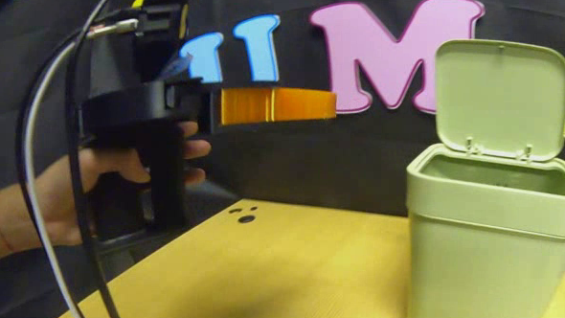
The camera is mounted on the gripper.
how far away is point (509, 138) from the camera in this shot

I'd say 12.9 cm.

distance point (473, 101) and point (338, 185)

18.1 cm

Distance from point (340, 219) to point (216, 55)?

Just about 24.6 cm.

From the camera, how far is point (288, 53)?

The camera is 26.2 cm from point (288, 53).

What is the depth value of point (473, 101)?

Depth: 13.6 cm.

